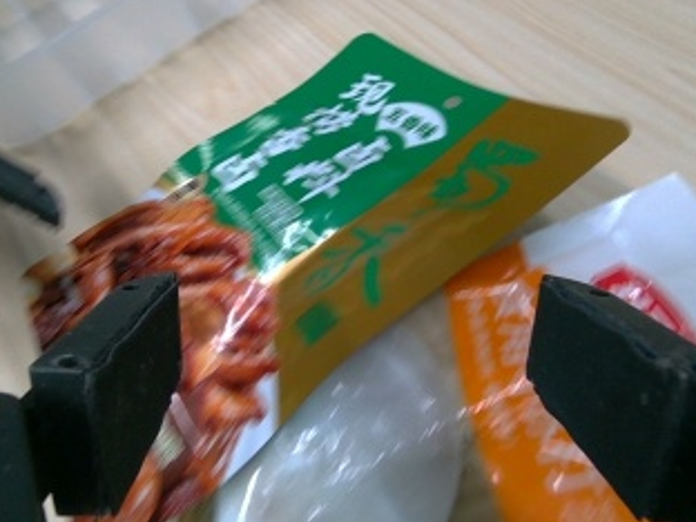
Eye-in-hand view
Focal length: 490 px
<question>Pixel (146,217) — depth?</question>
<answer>22.4cm.</answer>
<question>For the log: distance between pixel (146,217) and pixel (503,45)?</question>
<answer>20.7cm.</answer>
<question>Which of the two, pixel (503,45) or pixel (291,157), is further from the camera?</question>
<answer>Pixel (503,45).</answer>
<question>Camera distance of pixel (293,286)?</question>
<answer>18.0cm.</answer>
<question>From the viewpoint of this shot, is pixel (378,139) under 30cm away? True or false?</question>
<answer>True.</answer>
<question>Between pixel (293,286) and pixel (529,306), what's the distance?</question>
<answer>8.2cm.</answer>
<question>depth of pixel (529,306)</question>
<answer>16.4cm.</answer>
